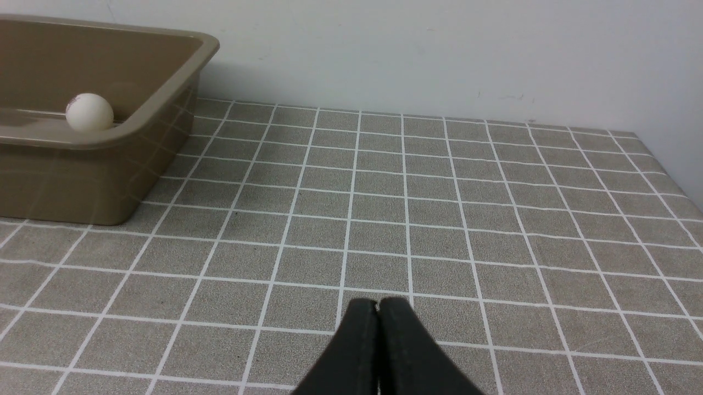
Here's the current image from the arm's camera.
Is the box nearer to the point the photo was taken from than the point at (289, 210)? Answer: yes
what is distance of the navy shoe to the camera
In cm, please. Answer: not in this picture
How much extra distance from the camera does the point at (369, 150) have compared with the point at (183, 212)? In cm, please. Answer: 10.8 centimeters
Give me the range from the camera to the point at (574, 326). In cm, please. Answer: 33.5 centimeters
